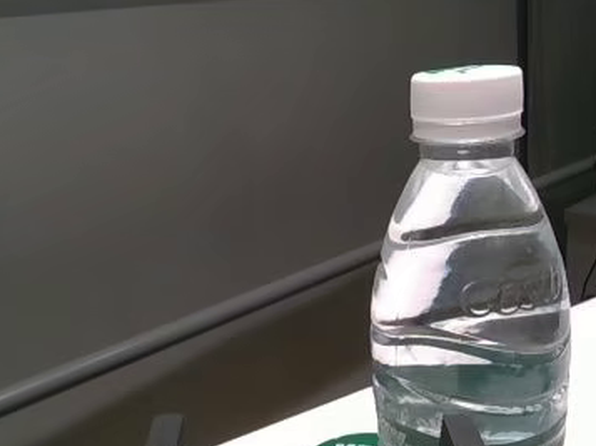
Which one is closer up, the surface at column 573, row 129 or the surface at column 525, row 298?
surface at column 525, row 298
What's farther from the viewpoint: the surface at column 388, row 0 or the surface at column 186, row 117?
surface at column 388, row 0
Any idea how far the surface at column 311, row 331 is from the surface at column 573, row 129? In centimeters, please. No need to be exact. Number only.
80
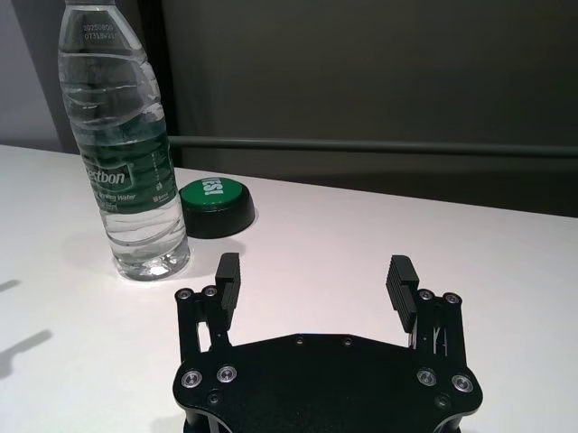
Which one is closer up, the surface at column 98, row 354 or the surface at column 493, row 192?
surface at column 98, row 354
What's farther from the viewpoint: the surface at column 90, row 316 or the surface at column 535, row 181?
surface at column 535, row 181
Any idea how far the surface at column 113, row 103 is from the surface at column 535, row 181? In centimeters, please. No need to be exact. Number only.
97
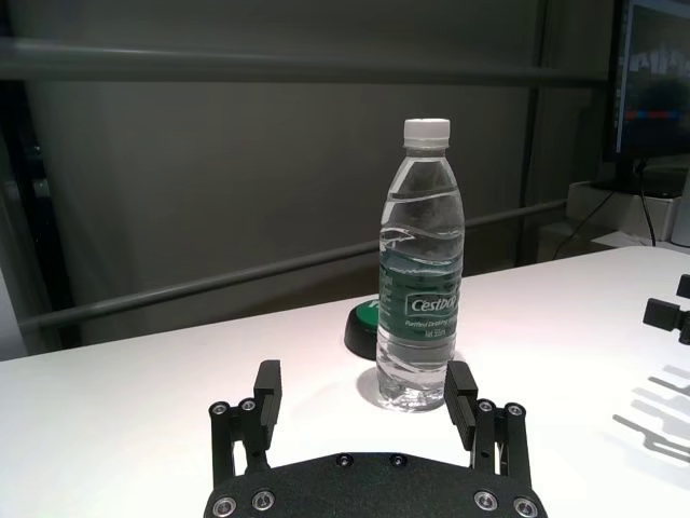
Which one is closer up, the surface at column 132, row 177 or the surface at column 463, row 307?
surface at column 463, row 307
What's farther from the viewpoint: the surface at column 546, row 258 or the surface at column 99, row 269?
surface at column 546, row 258
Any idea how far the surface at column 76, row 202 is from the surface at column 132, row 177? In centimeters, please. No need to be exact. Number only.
10
